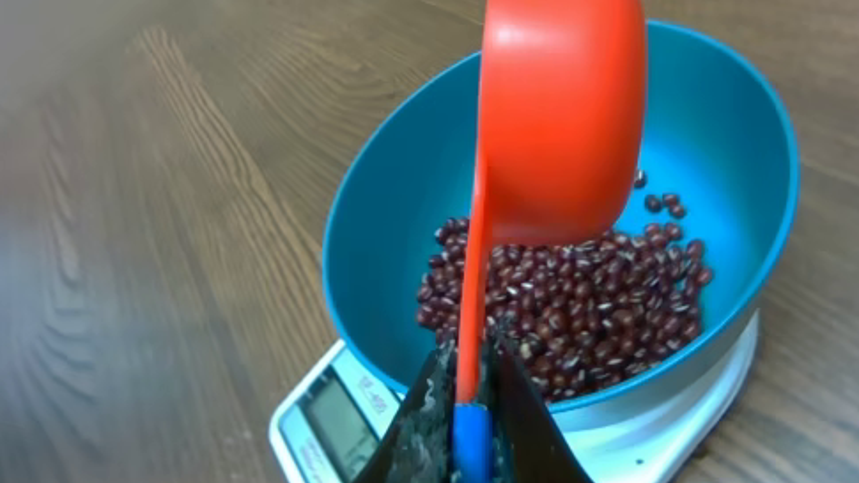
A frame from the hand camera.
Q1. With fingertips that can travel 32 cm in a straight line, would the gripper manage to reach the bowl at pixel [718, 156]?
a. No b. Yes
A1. b. Yes

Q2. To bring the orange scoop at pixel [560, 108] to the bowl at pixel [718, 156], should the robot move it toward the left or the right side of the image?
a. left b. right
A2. b. right

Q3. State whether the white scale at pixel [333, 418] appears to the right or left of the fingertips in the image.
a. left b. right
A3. a. left

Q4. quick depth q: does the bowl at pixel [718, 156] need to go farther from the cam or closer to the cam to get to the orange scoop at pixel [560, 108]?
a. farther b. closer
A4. b. closer

